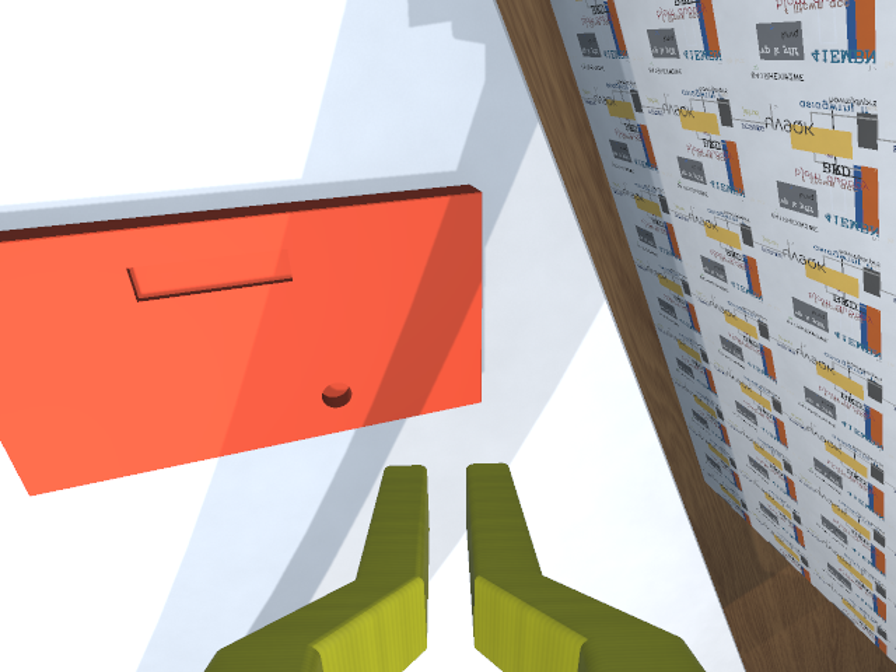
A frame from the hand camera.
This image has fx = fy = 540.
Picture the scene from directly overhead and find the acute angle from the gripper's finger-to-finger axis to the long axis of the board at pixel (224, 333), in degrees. 1
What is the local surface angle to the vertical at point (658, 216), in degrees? 0
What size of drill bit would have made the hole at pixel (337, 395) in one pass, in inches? 0.5
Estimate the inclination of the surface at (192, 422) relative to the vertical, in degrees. 90
